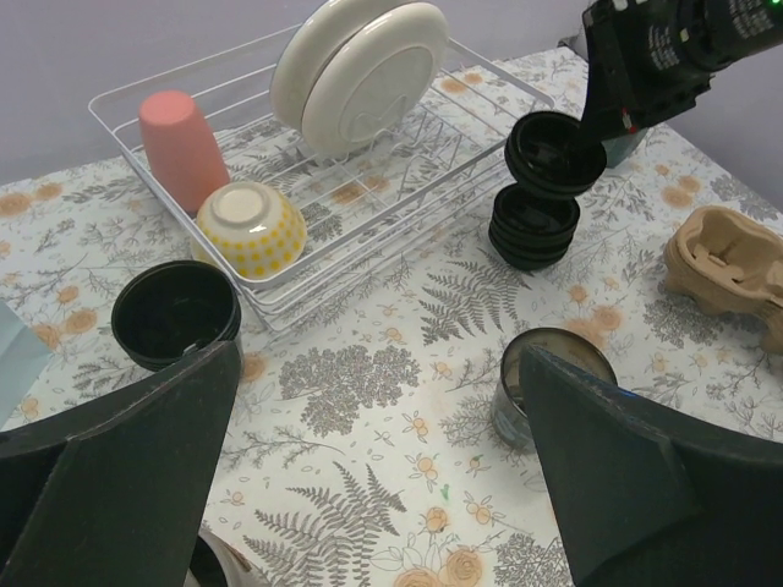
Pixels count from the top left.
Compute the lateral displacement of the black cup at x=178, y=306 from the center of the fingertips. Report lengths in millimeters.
left: 166

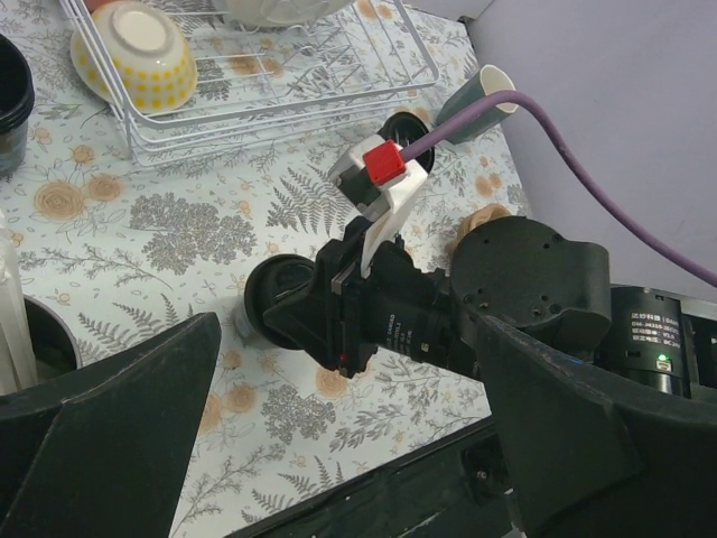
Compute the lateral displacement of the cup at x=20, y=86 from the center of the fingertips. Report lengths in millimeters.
left: 243

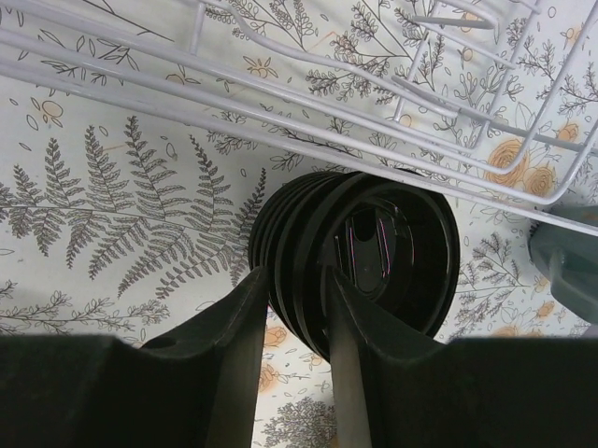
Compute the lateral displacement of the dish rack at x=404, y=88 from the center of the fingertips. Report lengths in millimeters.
right: 63

